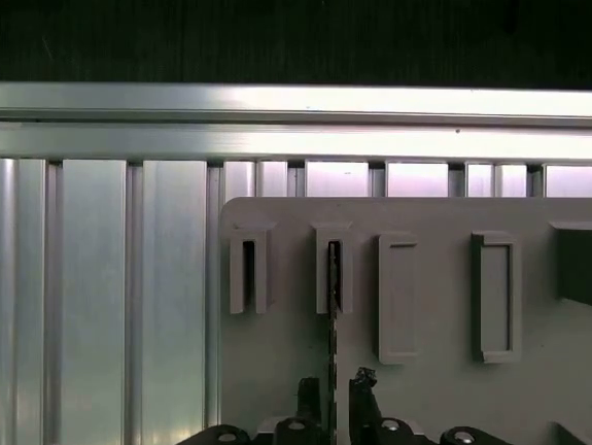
* **sensor-to-pixel x=254, y=12 distance:** 1017 mm.
* **depth at pixel x=566, y=292:** 186 mm.
* **point-to-point distance pixel x=254, y=12–pixel x=480, y=227:** 999 mm.
